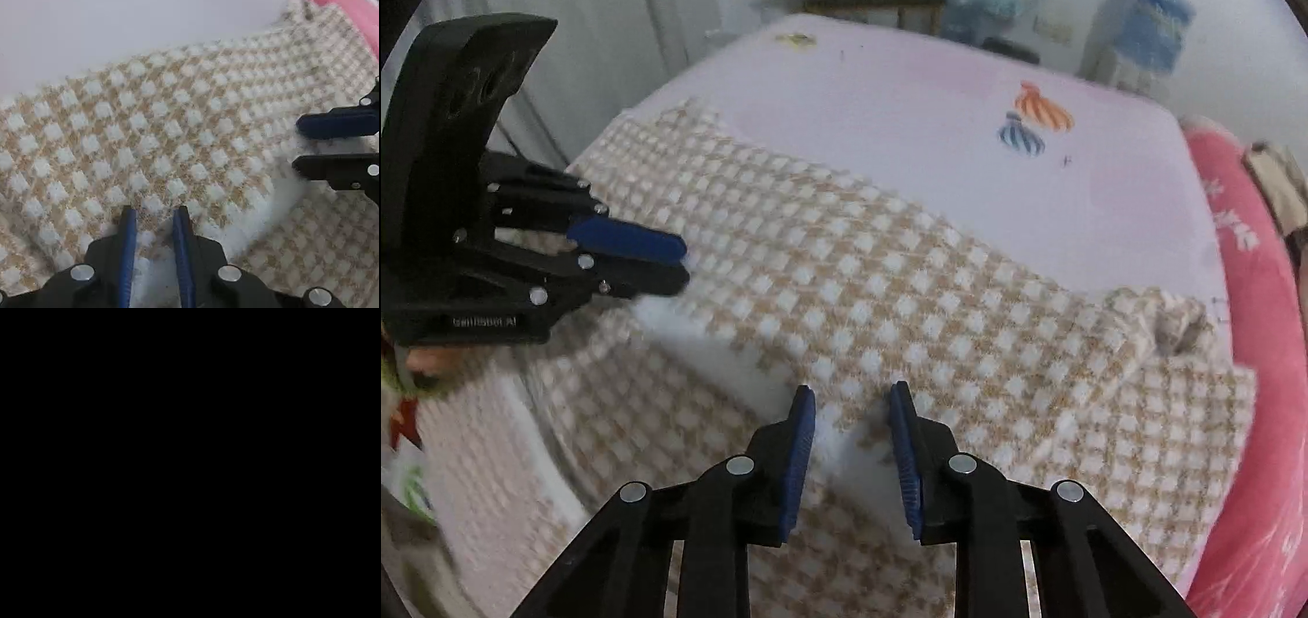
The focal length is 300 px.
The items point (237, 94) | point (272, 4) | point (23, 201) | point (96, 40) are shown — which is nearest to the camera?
point (23, 201)

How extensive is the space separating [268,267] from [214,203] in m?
0.04

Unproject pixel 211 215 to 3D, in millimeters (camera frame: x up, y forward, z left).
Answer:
(-26, 126, -10)

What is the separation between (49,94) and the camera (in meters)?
0.12

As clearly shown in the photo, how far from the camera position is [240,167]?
14.2 cm

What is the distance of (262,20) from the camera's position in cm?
28.1

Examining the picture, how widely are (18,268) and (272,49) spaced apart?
0.20m

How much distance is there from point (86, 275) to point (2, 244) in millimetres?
49

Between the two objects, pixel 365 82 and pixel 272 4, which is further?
pixel 272 4

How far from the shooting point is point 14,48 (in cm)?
17.9

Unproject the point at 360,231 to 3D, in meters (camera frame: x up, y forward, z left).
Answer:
(-0.047, 0.157, -0.108)

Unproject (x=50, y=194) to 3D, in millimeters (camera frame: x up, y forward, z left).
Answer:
(-16, 105, 54)

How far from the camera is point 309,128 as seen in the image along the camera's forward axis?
6.72 inches

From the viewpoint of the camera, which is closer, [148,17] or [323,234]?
[323,234]

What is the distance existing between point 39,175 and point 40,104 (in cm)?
3.4

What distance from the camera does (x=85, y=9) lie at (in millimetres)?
223

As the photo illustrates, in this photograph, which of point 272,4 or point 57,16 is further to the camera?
point 272,4

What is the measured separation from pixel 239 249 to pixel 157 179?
0.157 feet

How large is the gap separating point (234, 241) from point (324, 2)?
0.36 metres

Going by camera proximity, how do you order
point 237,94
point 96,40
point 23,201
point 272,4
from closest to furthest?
point 23,201 → point 237,94 → point 96,40 → point 272,4

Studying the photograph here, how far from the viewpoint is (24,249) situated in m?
0.10

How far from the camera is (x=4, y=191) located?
0.326ft

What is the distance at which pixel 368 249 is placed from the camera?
0.15m
